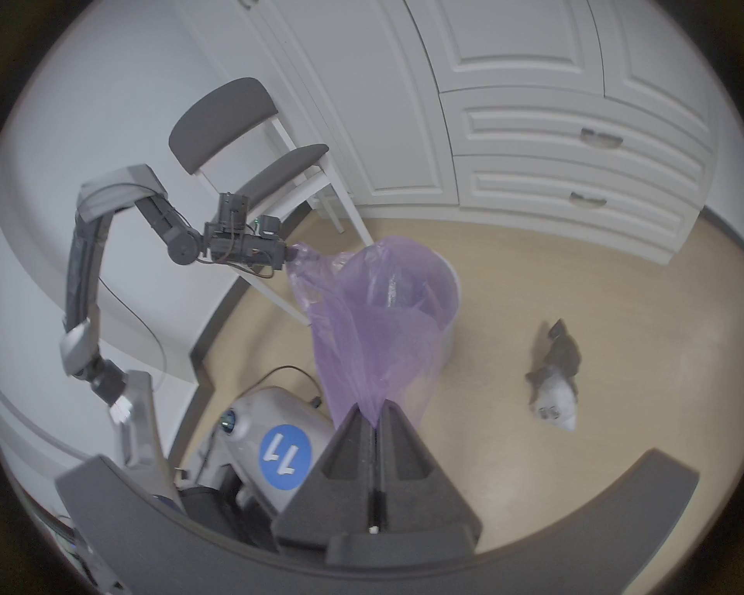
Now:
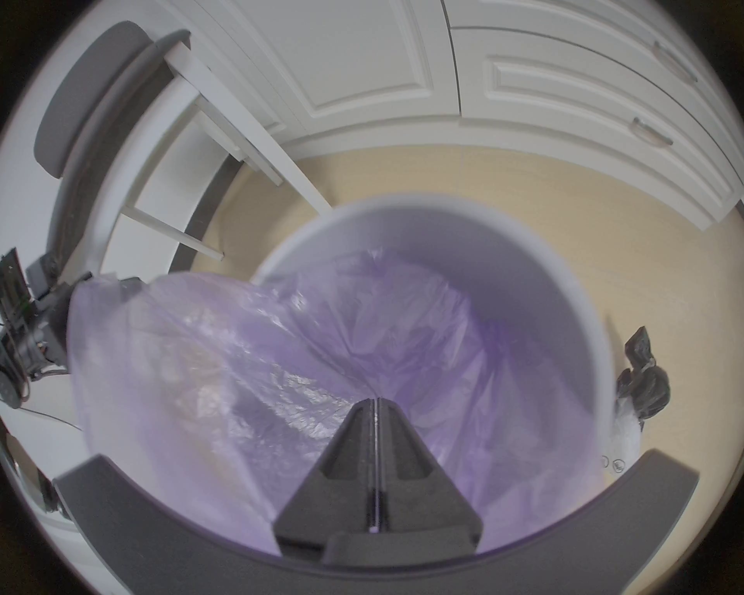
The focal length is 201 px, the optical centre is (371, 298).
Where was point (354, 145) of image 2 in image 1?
[396, 215]
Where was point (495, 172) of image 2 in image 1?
[478, 240]
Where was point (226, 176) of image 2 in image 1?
[298, 216]
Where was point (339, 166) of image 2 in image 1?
[384, 227]
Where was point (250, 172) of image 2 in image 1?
[319, 218]
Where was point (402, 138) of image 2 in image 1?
[426, 215]
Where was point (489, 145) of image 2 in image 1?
[479, 222]
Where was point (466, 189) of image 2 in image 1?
[459, 249]
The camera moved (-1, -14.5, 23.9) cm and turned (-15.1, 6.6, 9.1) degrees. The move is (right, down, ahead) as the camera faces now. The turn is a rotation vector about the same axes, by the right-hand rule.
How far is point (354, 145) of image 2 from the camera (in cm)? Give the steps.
In image 1: (396, 215)
Lens distortion: too large to triangulate
Estimated depth ≈ 48.0 cm
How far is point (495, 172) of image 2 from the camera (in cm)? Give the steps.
In image 1: (478, 240)
Lens distortion: too large to triangulate
Estimated depth ≈ 33.5 cm
